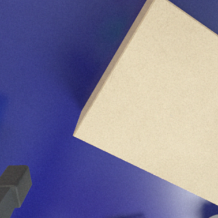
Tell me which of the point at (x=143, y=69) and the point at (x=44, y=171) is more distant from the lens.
The point at (x=44, y=171) is more distant.

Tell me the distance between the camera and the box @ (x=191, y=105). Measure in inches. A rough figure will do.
Roughly 7 inches from the viewpoint.

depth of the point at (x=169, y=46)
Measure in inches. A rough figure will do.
It's about 6 inches away.

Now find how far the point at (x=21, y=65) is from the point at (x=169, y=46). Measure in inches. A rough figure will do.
Approximately 4 inches.

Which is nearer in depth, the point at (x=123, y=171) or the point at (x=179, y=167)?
The closer one is the point at (x=179, y=167).

